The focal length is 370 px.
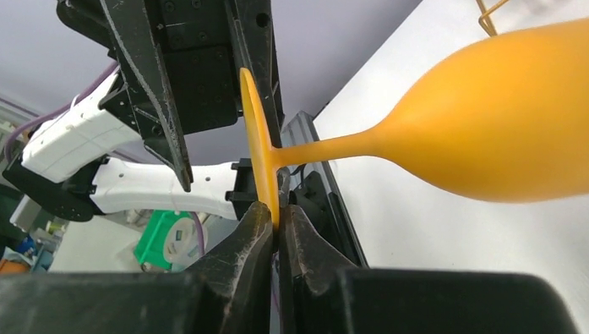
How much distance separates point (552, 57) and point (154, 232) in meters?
0.914

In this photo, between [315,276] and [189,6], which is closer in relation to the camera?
[315,276]

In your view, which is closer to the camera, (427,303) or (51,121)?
(427,303)

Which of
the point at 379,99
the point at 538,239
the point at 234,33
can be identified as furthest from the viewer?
the point at 379,99

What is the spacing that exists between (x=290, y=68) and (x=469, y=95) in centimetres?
59.3

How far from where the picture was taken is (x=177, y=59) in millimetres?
205

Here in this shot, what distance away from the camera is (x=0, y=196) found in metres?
2.522

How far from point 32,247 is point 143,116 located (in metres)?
2.659

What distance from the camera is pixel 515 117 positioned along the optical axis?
135 millimetres

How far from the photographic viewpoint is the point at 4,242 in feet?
7.849

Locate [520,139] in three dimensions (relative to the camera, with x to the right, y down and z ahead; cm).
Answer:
(8.3, -1.0, 13.6)

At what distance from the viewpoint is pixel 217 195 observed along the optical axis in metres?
0.467

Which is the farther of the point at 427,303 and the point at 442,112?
the point at 442,112

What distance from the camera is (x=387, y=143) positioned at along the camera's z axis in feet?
0.508

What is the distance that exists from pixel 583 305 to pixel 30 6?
765 millimetres

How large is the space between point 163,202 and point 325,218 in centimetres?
22.7

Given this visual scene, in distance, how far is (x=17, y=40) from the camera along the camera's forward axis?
0.576 meters

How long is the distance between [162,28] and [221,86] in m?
0.045

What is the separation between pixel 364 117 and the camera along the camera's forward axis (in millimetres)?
589

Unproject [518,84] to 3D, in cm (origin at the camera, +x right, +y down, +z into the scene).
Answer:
(8.2, -3.0, 13.6)

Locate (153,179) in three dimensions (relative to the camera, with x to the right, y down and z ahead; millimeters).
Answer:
(-187, 17, 476)

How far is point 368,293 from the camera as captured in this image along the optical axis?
34 mm

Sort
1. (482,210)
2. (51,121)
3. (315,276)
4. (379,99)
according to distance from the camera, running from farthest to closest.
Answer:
(379,99) > (51,121) > (482,210) > (315,276)
